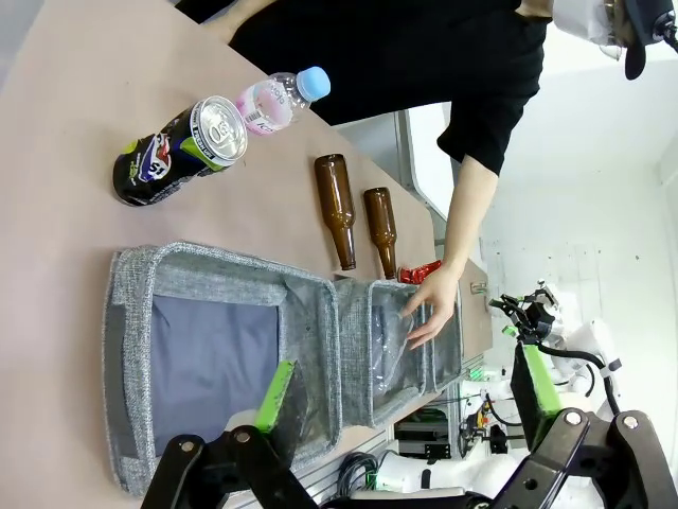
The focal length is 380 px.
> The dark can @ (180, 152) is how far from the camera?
0.271 metres
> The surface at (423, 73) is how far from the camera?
0.658 metres
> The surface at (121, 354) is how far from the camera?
0.266 metres
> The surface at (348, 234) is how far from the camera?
0.638 metres
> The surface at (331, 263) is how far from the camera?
0.648 metres
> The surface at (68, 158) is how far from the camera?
0.273 metres
